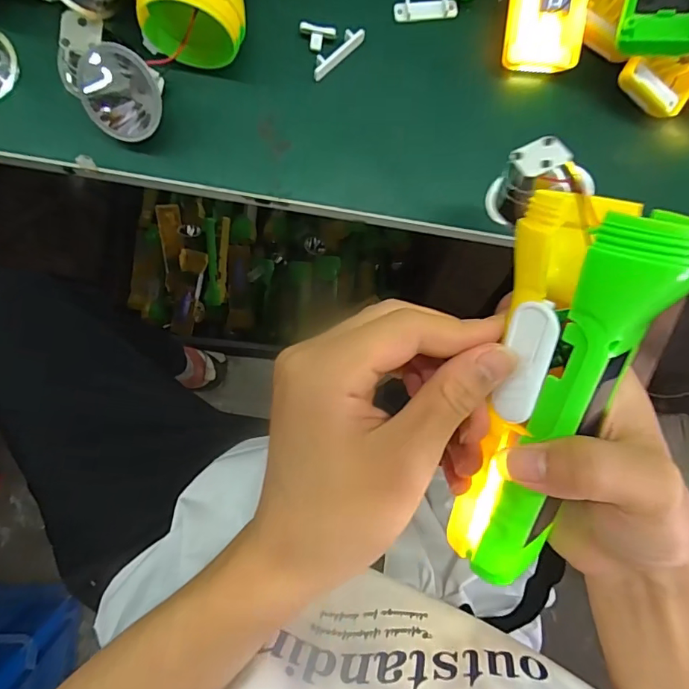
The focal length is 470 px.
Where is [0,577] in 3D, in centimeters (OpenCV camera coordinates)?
(-73.4, 49.7, 100.2)

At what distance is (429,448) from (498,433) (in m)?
0.04

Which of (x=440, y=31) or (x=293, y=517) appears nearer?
(x=293, y=517)

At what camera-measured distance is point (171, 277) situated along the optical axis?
3.041 ft

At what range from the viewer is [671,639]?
0.697 feet

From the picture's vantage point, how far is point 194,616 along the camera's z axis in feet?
0.61

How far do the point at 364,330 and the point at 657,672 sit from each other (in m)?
0.22

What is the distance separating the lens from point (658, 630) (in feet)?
0.70

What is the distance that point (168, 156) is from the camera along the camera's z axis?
26.7cm

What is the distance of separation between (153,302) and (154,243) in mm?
121

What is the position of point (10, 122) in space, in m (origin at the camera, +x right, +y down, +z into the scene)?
(-0.187, -0.124, 0.263)

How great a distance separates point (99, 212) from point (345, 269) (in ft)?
1.78

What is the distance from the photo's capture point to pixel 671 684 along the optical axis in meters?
0.22

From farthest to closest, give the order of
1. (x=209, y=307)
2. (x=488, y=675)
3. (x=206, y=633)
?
(x=209, y=307), (x=488, y=675), (x=206, y=633)

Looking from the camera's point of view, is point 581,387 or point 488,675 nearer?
point 581,387

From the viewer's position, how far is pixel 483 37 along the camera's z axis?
279 millimetres

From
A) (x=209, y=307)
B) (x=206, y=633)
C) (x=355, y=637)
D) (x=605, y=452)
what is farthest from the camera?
(x=209, y=307)

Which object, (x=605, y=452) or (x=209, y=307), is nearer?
(x=605, y=452)

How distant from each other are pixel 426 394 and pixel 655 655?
0.18 meters

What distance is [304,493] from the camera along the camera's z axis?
0.539 feet

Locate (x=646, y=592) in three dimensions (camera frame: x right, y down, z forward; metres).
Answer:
(0.134, 0.110, 0.208)

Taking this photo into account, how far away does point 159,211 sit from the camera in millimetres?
919

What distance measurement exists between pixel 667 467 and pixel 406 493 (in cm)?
8.9
